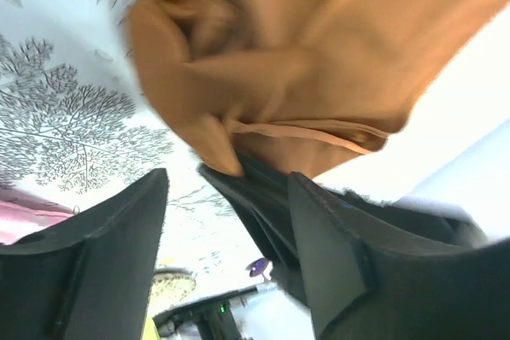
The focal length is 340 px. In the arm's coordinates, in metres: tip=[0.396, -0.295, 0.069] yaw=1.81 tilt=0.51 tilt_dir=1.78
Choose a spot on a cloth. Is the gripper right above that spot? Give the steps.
Cloth: pixel (290, 47)
Spot straight below the gripper: (197, 132)
Gap right in the picture ≈ 0.059 m
Gap up in the picture ≈ 0.025 m
Picture right, in the arm's axes = (cos(yaw), sin(yaw)) = (cos(1.81), sin(1.81)) = (-0.237, 0.972)
Picture up, in the arm's axes = (-sin(yaw), cos(yaw)) = (-0.972, -0.237)
Move = gap right × picture right + gap up × picture up = 0.059 × (-0.237, 0.972) + 0.025 × (-0.972, -0.237) = (-0.038, 0.051) m
New position = tip + move = (0.396, -0.295) + (-0.038, 0.051) = (0.358, -0.244) m
Distance to move = √((-0.038)² + 0.051²) = 0.064 m
Lined up (within 0.02 m)? 0.064 ≥ 0.02, so no
